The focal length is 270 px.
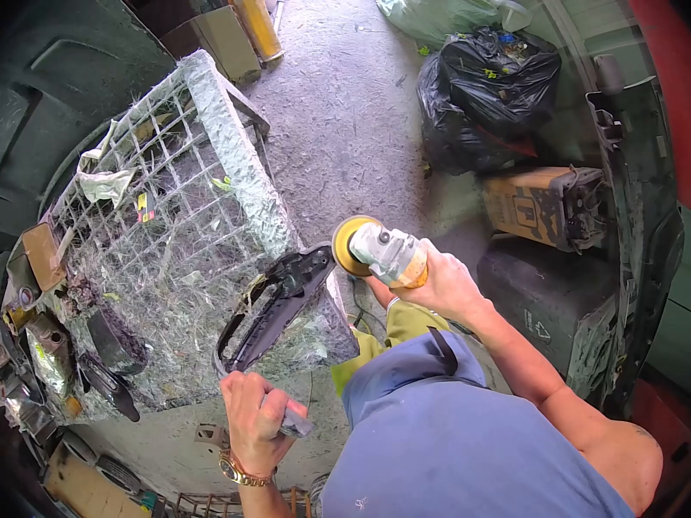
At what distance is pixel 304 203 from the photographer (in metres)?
1.209

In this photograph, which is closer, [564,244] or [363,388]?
[363,388]

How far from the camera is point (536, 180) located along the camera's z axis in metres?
0.842

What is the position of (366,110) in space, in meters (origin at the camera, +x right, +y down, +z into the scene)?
(0.098, -0.710, 1.129)

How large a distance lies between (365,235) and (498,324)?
22.1cm

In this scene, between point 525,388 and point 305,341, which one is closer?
point 525,388

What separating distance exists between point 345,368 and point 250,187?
50.6 cm

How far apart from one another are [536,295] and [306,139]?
1243 millimetres

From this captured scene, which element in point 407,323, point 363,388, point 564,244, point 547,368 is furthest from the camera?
point 564,244

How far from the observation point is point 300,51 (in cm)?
98.9

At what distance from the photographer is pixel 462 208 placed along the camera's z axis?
133.5 centimetres

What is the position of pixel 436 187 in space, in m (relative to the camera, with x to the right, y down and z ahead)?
(0.472, -0.372, 1.288)

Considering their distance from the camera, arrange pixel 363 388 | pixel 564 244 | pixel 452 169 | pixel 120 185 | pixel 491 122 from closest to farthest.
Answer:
pixel 120 185 → pixel 363 388 → pixel 564 244 → pixel 491 122 → pixel 452 169

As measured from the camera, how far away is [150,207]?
0.370 meters

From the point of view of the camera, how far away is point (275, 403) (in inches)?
7.52

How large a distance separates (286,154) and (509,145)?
39.96 inches

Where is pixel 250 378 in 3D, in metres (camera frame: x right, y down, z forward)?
(-0.088, 0.111, 0.218)

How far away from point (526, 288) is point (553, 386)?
87.3 cm

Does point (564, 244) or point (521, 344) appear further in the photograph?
point (564, 244)

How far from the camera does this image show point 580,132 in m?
0.785

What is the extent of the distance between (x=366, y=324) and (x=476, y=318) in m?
1.144

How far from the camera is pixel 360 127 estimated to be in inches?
45.39

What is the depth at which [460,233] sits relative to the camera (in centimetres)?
138.2
